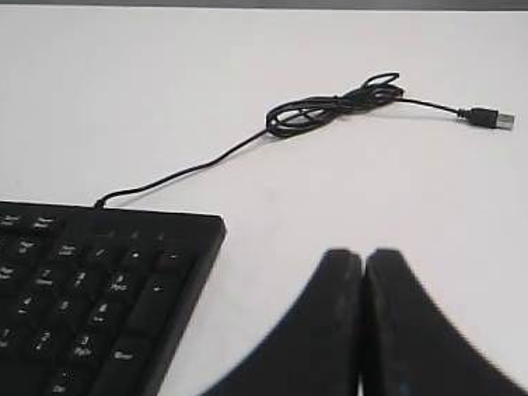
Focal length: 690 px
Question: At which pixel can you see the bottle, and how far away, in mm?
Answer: No bottle visible.

